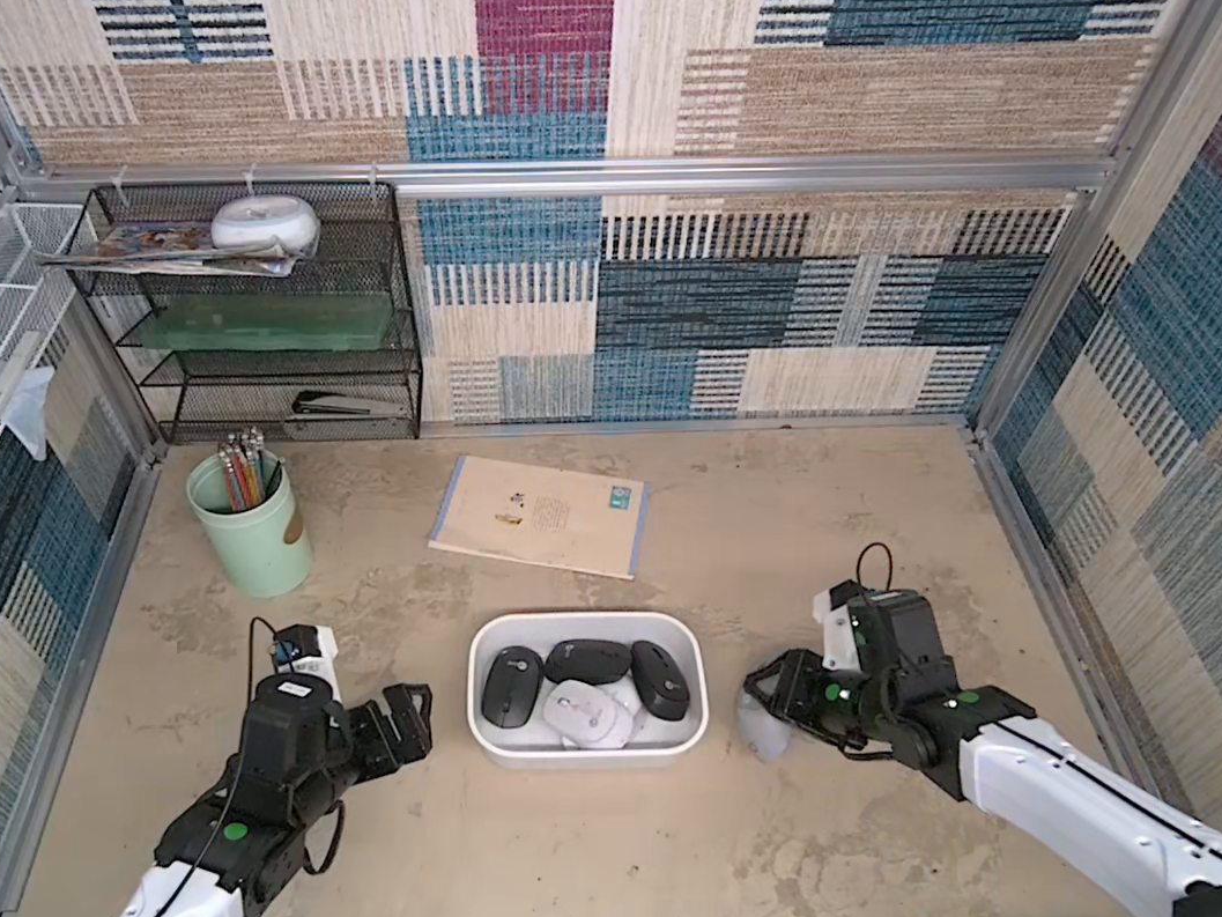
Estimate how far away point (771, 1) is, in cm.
83.3
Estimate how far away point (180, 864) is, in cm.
57.1
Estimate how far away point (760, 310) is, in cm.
113.6
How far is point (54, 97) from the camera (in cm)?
89.1
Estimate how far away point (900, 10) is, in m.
0.843
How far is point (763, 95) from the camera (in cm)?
91.1
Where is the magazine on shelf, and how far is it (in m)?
(170, 248), 0.934 m
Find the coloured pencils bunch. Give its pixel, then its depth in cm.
(249, 473), 97.5 cm
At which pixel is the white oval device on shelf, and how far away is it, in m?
(290, 223), 0.896 m
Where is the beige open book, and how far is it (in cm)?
(494, 509), 112.9 cm
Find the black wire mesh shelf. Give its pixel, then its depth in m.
(325, 348), 0.949 m
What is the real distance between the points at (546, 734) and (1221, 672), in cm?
66.5
